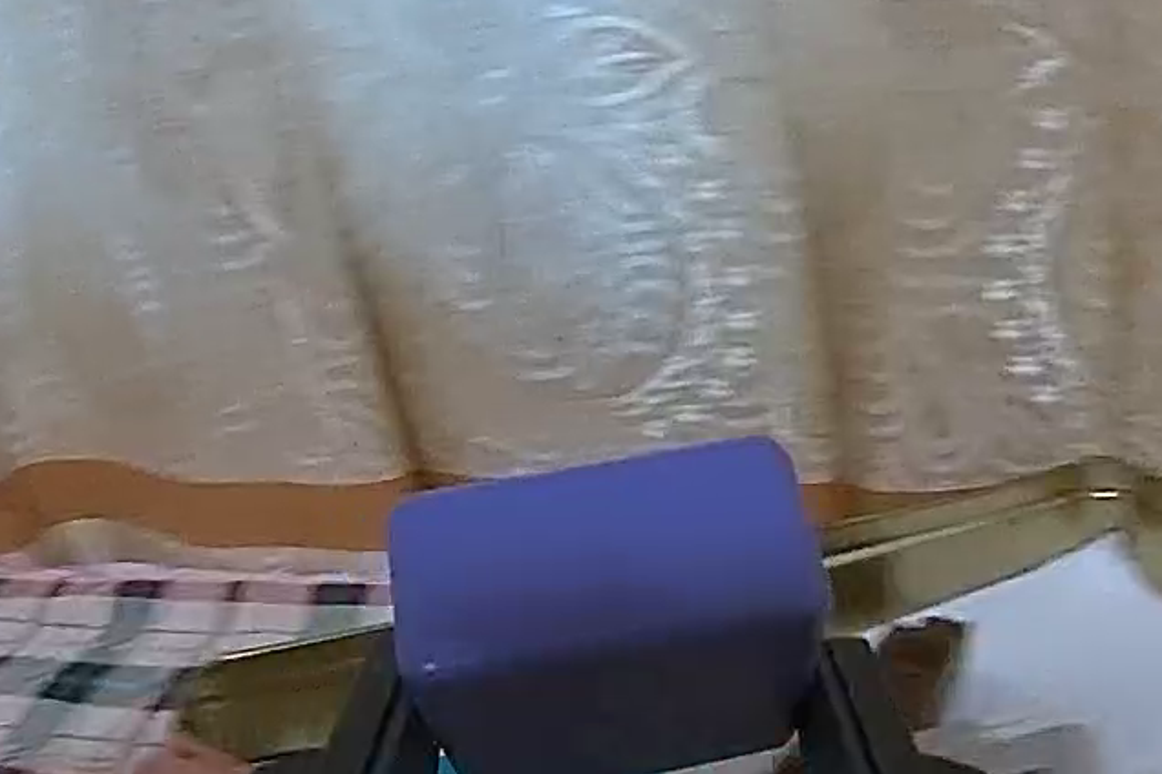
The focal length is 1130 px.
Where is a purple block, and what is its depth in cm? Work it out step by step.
Location: (594, 623)
Endpoints: (396, 657), (825, 583)
Apparent size = sqrt((825 - 396)**2 + (657 - 583)**2) = 435 px
Real size ~ 3.9 cm
Distance from the camera = focal length * real size / apparent size = 1130 * 3.9 / 435 = 10.1 cm
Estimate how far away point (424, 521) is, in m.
0.104
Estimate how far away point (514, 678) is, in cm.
10.0
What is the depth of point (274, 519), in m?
0.419
